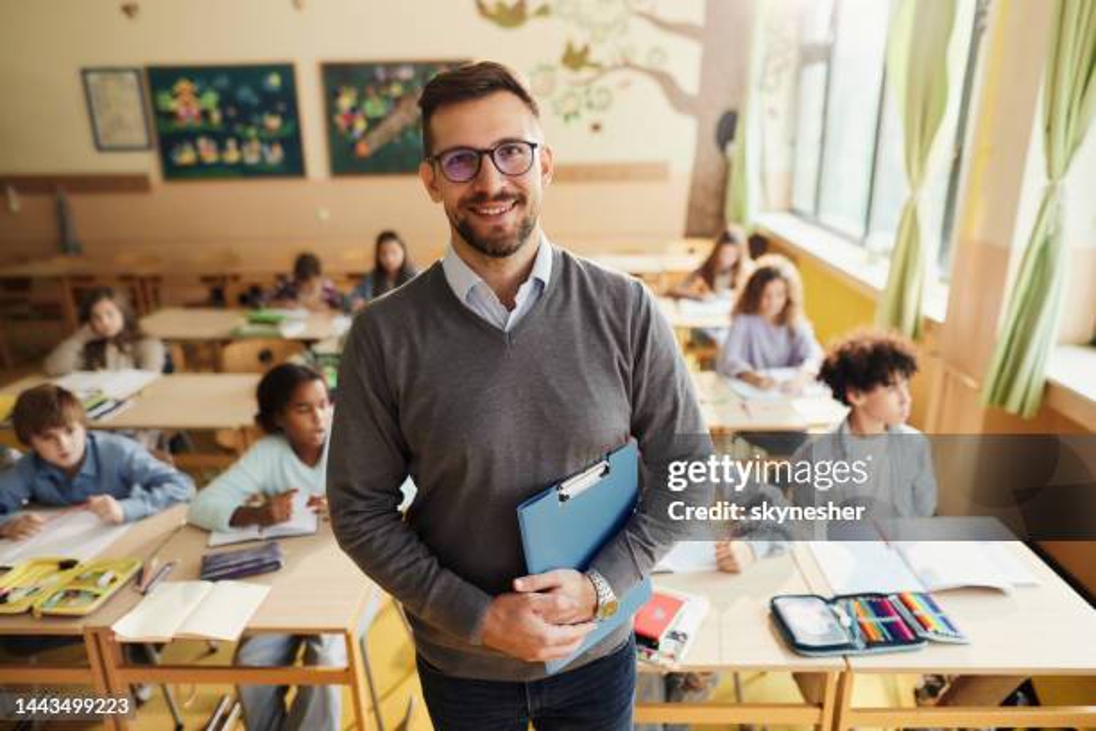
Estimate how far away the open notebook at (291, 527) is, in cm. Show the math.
Edge pixels: (210, 533), (318, 518)
Real size ≈ 32.5 cm
Size in pixels = √((318 − 210)² + (533 − 518)²) = 109 px
Focal length ≈ 740 px
Depth = focal length × real size ÷ size in pixels = 740 × 32.5 ÷ 109 = 220.6 cm
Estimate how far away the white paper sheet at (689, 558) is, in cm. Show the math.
Edge pixels: (655, 567), (716, 567)
Real size ≈ 17.1 cm
Size in pixels = 716 − 655 = 61 px
Depth = focal length × real size ÷ size in pixels = 740 × 17.1 ÷ 61 = 207.4 cm
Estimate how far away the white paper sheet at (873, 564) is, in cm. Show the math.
Edge pixels: (808, 544), (924, 589)
Real size ≈ 33.7 cm
Size in pixels = √((924 − 808)² + (589 − 544)²) = 124 px
Depth = focal length × real size ÷ size in pixels = 740 × 33.7 ÷ 124 = 201.1 cm
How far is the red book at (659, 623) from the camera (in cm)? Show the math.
Edge pixels: (672, 593), (639, 644)
Real size ≈ 14.7 cm
Size in pixels = √((672 − 639)² + (644 − 593)²) = 61 px
Depth = focal length × real size ÷ size in pixels = 740 × 14.7 ÷ 61 = 178.3 cm
